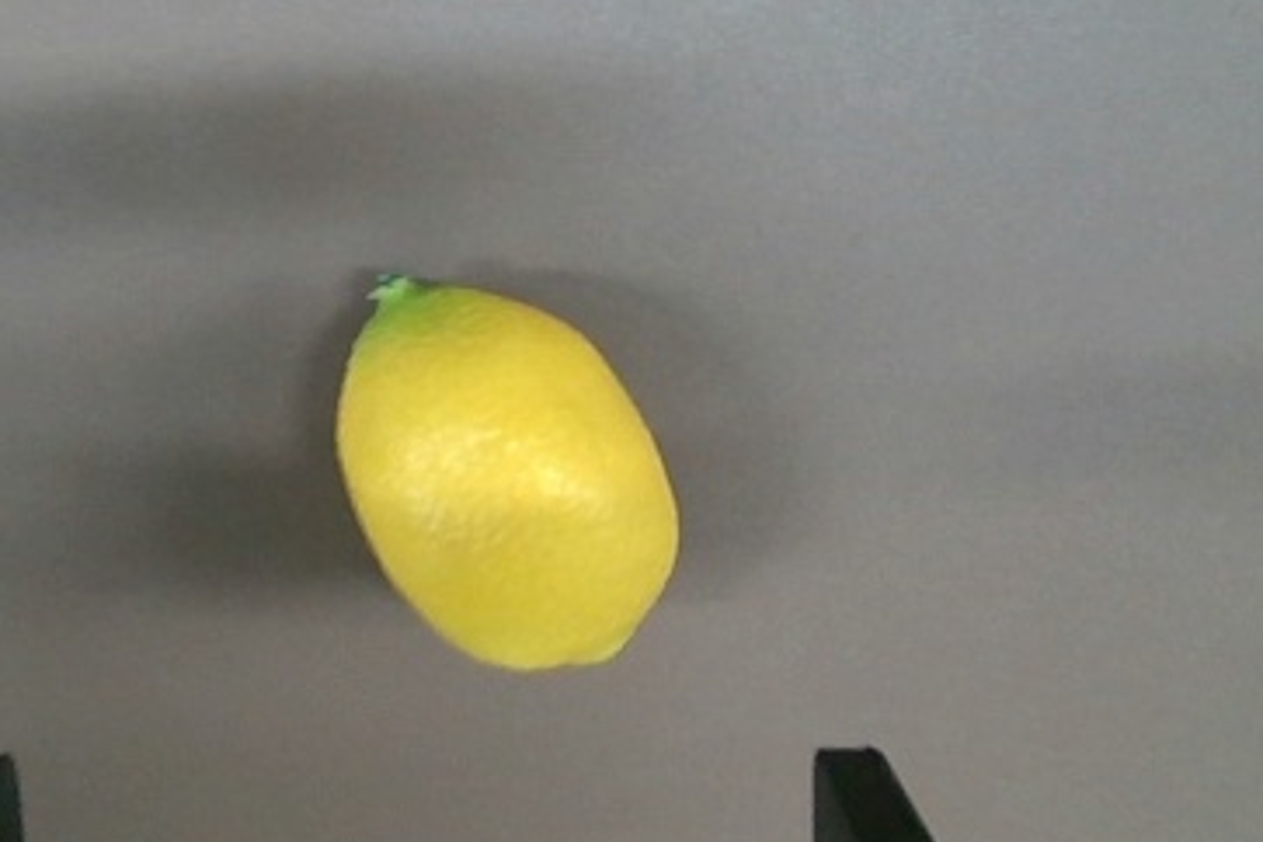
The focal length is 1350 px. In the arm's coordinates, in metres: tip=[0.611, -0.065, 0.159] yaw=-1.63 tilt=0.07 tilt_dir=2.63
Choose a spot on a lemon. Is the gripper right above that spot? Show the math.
Lemon: pixel (495, 450)
Going straight down, the gripper lands at: (466, 481)
Error right in the picture ~ 0.006 m
Error up in the picture ~ 0.006 m
Picture right, in the arm's axes = (cos(yaw), sin(yaw)) = (cos(-1.63), sin(-1.63)) = (-0.059, -0.998)
Picture up, in the arm's axes = (-sin(yaw), cos(yaw)) = (0.998, -0.059)
Move = error right * picture right + error up * picture up = 0.006 * (-0.059, -0.998) + 0.006 * (0.998, -0.059) = (0.006, -0.006) m
New position = tip + move = (0.611, -0.065) + (0.006, -0.006) = (0.617, -0.071) m
Distance to move = sqrt(0.006**2 + (-0.006)**2) = 0.008 m
Lined up (within 0.02 m)? 0.008 < 0.02, so yes
